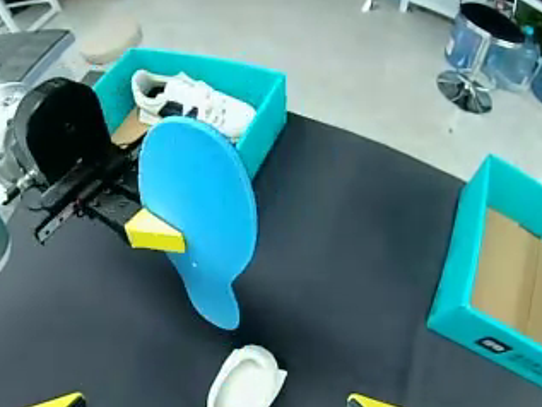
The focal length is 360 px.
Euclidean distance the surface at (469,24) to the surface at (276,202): 158.3 centimeters
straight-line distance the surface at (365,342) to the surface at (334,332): 5.5 centimeters
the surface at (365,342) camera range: 54.1 centimeters
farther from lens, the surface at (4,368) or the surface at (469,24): The surface at (469,24)
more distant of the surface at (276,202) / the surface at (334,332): The surface at (276,202)
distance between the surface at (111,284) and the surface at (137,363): 15.6 centimeters
